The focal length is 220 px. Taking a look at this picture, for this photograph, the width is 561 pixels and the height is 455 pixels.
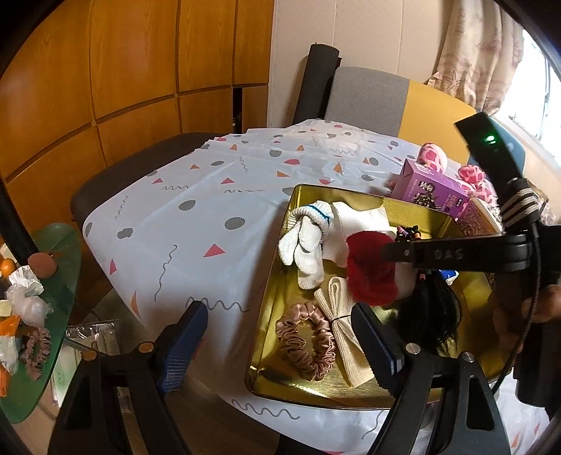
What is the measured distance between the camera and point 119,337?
44.6 cm

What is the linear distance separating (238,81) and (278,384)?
131.7cm

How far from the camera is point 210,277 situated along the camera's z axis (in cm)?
24.1

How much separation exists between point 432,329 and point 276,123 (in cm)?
154.4

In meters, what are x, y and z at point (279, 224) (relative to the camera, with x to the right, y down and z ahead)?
(0.001, -0.030, 0.317)

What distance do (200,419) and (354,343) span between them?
0.61m

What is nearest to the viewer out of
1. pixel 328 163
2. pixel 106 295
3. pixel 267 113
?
pixel 328 163

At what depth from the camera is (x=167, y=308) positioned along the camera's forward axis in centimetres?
20.8

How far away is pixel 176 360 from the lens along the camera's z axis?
7.0 centimetres

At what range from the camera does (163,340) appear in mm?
73

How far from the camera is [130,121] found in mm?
549

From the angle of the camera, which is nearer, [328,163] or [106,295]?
[328,163]

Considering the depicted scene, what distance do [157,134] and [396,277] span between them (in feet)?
3.02

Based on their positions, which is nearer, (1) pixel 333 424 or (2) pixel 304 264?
(1) pixel 333 424

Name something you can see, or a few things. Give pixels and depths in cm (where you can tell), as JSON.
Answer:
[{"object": "desk", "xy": [196, 196], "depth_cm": 36.9}, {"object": "cream folded band", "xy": [337, 315]}]

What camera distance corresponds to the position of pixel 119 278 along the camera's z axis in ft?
0.79

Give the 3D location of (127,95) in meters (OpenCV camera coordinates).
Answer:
(-0.534, -0.530, 0.478)

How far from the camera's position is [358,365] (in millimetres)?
159
